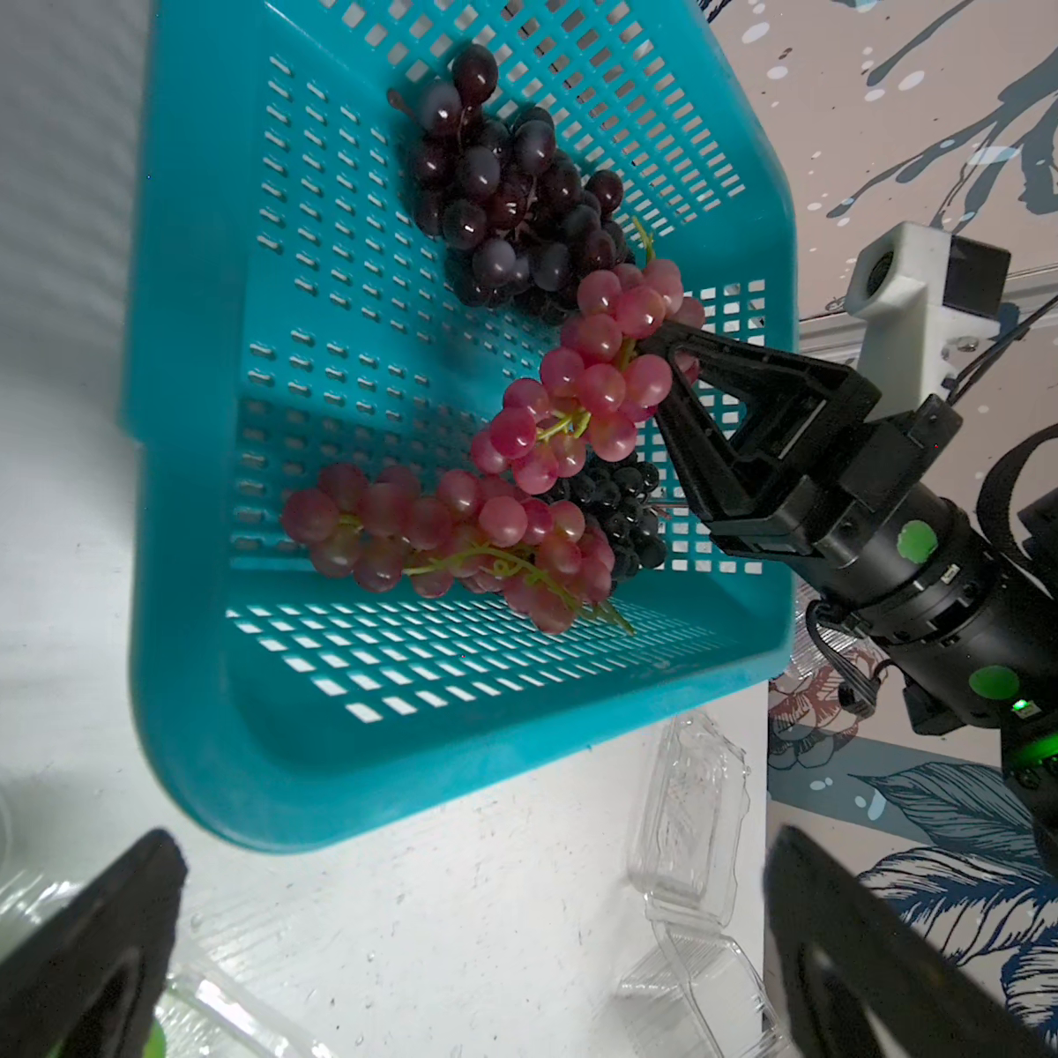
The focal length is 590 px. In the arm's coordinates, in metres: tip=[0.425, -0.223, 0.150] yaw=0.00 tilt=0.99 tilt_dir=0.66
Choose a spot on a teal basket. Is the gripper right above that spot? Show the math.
Teal basket: pixel (328, 707)
Where the gripper would land: (367, 811)
Gap right in the picture ≈ 0.007 m, after correcting for the viewing angle (in raw pixels, the point is left of the landing spot)
Gap up in the picture ≈ 0.014 m
Picture right, in the arm's axes = (cos(yaw), sin(yaw)) = (cos(0.00), sin(0.00)) = (1.000, 0.000)
Picture up, in the arm's axes = (-sin(yaw), cos(yaw)) = (0.000, 1.000)
Move = gap right × picture right + gap up × picture up = 0.007 × (1.000, 0.000) + 0.014 × (0.000, 1.000) = (0.007, 0.014) m
Target = tip + move = (0.425, -0.223) + (0.007, 0.014) = (0.432, -0.209) m
Distance to move = √(0.007² + 0.014²) = 0.016 m
Lined up (within 0.02 m)? 0.016 < 0.02, so yes
